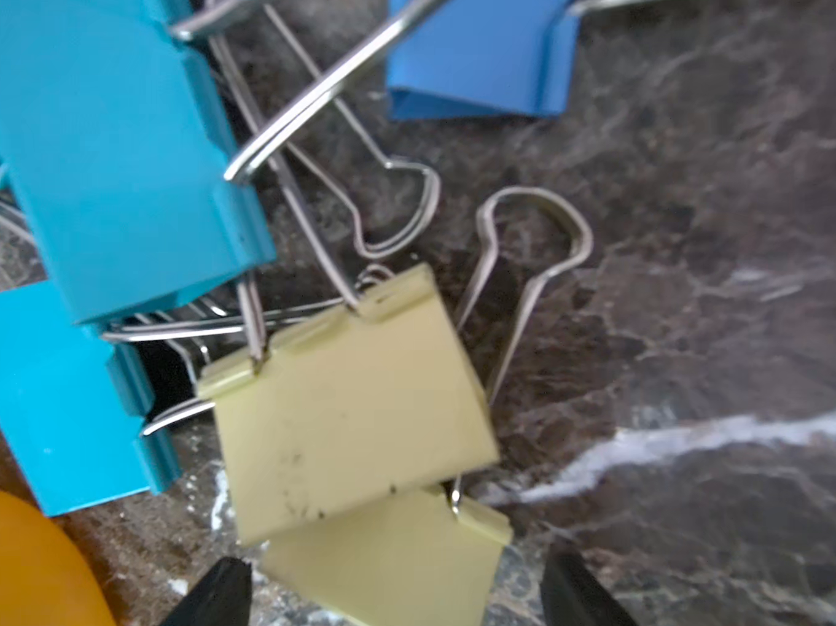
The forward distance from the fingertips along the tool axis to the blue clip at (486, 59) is 0.012 m.
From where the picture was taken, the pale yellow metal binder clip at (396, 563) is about 0.092 m away.
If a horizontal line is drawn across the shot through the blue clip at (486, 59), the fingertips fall below it.
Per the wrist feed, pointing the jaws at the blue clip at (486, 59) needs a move up.
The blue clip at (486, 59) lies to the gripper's right.
